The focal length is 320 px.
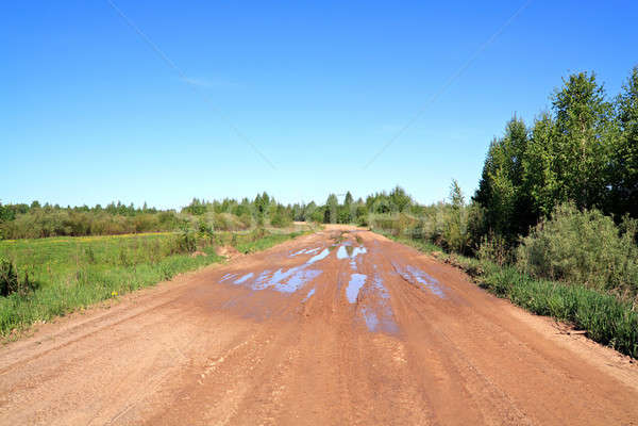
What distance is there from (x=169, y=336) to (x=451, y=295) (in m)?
7.23

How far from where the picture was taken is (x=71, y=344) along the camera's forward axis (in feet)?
17.6

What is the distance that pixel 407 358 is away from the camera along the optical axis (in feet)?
15.4

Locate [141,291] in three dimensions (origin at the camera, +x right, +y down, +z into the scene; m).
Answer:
(-5.49, 2.42, 9.80)

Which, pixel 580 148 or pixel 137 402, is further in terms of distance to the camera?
pixel 580 148

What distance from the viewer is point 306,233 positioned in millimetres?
43062

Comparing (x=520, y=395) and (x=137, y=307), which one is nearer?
(x=520, y=395)

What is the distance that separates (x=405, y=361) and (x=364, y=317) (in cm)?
221

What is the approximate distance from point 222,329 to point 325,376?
2785mm

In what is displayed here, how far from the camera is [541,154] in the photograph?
13320 millimetres

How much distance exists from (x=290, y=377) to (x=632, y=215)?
45.6 ft

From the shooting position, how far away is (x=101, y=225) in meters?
49.0

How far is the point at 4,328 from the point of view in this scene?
6062mm

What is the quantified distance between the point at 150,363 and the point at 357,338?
3.27 metres

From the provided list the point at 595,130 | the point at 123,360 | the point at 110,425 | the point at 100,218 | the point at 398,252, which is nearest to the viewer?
the point at 110,425

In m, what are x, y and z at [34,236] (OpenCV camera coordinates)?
(-37.10, 3.12, 41.22)

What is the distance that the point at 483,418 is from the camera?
3.23m

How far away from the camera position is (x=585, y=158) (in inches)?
487

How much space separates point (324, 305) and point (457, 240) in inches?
593

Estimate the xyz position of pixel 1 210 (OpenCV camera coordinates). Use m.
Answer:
(-9.97, -0.08, 9.92)

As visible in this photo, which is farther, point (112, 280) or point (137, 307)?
point (112, 280)

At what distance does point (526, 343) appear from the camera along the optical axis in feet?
17.6

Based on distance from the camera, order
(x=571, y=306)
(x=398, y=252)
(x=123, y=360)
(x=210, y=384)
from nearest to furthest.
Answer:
(x=210, y=384) → (x=123, y=360) → (x=571, y=306) → (x=398, y=252)
